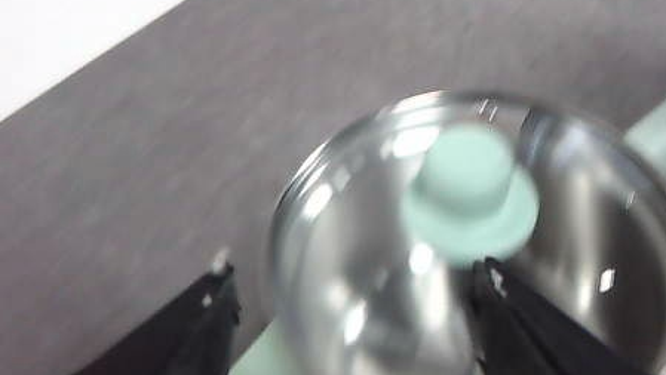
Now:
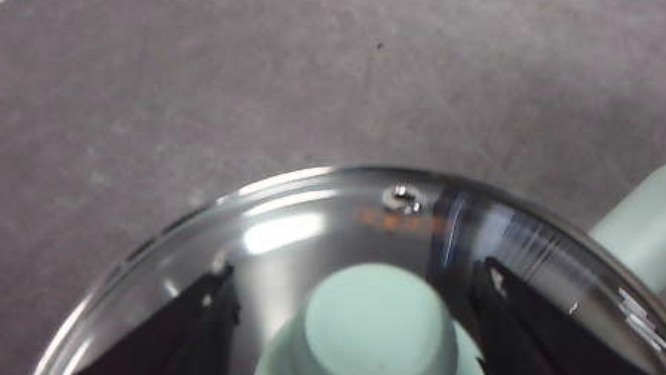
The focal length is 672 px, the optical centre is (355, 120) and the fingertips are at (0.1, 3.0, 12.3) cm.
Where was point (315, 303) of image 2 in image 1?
[434, 149]
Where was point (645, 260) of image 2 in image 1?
[659, 153]
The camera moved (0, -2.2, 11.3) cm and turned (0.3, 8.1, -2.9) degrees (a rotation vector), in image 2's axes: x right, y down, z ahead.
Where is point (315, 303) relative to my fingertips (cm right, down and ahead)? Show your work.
In image 1: (434, 149)
Lens distortion: small
Without the rotation = (434, 149) rotated by (-0.3, -8.1, 2.9) degrees = (337, 154)
Parallax in y = 154 − 303 = -149 px
Pixels from centre = 154 − 120 = 34 px
Depth = (focal length × move down − pixels from centre × move ahead) ÷ parallax = (672 × (-2.2) − 34 × 11.3) ÷ (-149) = (-1478.4 − 384.2) ÷ (-149) = -1862.6 ÷ (-149) = 12.5 cm
Right of the camera = (x − centre x) × depth ÷ focal length = (315 − 355) × 12.5 ÷ 672 = -0.7 cm
Down from the camera = (y − centre y) × depth ÷ focal length = (303 − 120) × 12.5 ÷ 672 = 3.4 cm
From the fingertips = (right, down, depth) − fingertips = (-0.7, 3.4, 12.5) − (0.1, 3.0, 12.3) = (-0.8, 0.4, 0.2) cm
Would closing now pinch that exact spot? yes
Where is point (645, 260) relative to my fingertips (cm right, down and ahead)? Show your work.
In image 1: (659, 153)
Lens distortion: small
Without the rotation = (659, 153) rotated by (-0.3, -8.1, 2.9) degrees = (549, 167)
Parallax in x = 549 − 645 = -96 px
Pixels from centre = 549 − 355 = 194 px
Depth = (focal length × move right − pixels from centre × move ahead) ÷ parallax = (672 × 0 − 194 × 11.3) ÷ (-96) = (0 − 2192.2) ÷ (-96) = -2192.2 ÷ (-96) = 22.8 cm
Right of the camera = (x − centre x) × depth ÷ focal length = (645 − 355) × 22.8 ÷ 672 = 9.8 cm
Down from the camera = (y − centre y) × depth ÷ focal length = (260 − 120) × 22.8 ÷ 672 = 4.8 cm
From the fingertips = (right, down, depth) − fingertips = (9.8, 4.8, 22.8) − (0.1, 3.0, 12.3) = (9.7, 1.8, 10.5) cm
Would closing now pinch that exact spot? no
